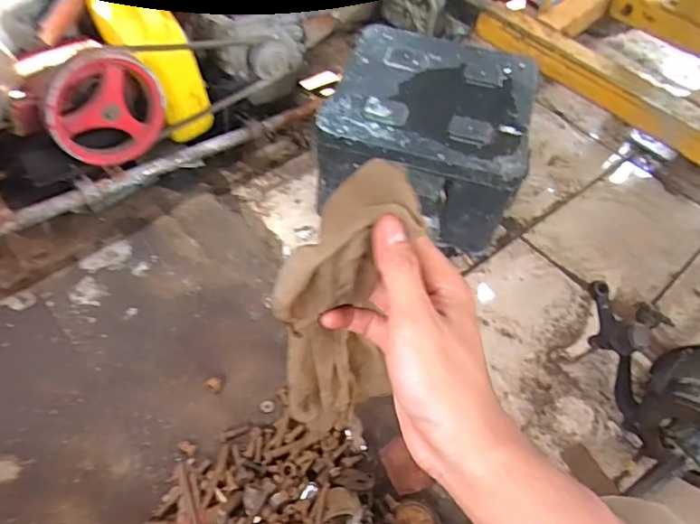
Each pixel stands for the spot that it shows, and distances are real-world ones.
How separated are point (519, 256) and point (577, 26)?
2.140ft

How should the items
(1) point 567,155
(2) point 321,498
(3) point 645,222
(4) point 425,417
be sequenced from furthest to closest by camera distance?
(1) point 567,155
(3) point 645,222
(2) point 321,498
(4) point 425,417

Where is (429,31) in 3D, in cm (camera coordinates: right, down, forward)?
(20.7, -60.4, 136.1)

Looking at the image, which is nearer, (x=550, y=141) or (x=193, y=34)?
(x=193, y=34)

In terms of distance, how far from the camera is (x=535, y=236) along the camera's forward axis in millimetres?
1060

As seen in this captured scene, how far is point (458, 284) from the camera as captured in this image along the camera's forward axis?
0.897 feet

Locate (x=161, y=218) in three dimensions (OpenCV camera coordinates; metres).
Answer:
(-0.366, -0.085, 1.012)

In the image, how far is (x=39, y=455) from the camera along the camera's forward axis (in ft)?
2.438

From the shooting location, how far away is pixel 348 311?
314 mm

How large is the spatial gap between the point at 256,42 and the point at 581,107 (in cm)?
81.4

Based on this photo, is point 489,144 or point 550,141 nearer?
point 489,144

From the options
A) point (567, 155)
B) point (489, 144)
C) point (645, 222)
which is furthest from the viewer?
point (567, 155)

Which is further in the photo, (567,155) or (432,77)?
(567,155)

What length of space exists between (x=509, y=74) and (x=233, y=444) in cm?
82.6

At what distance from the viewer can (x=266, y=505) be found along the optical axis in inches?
26.61

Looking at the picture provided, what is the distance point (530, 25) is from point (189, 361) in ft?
3.401

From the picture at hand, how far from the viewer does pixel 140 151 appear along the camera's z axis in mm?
915

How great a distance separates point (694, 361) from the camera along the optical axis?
0.708 meters

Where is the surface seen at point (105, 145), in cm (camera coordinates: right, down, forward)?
(-41.0, -19.5, 87.4)

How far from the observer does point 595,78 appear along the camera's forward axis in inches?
43.37

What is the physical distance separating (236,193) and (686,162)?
3.171 feet

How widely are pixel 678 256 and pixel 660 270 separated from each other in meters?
0.088

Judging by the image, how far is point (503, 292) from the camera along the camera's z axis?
0.979 metres
